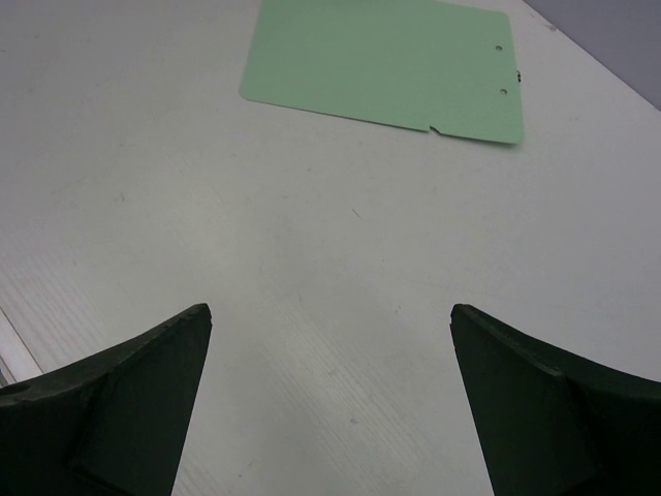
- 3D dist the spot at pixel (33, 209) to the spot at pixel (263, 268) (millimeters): 196
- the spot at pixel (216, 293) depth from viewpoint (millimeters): 329
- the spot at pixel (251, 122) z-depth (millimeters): 402
